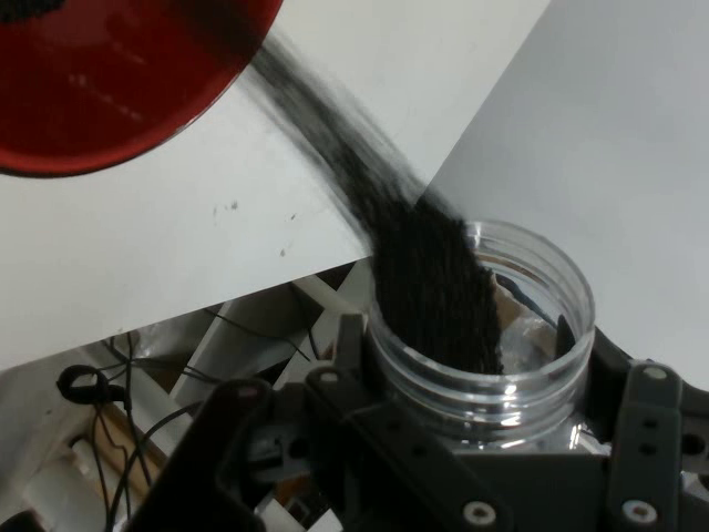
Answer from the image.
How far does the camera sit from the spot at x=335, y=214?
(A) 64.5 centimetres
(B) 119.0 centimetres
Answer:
A
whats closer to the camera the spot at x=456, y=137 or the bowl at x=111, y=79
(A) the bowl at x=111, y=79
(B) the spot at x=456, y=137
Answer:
A
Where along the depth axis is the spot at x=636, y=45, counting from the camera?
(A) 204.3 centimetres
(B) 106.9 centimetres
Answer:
B
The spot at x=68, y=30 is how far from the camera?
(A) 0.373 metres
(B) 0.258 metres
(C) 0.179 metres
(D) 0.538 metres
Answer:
B
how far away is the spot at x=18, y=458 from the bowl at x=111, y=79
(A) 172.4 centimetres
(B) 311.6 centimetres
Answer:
A
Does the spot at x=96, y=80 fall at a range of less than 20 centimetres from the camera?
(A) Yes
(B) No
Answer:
B
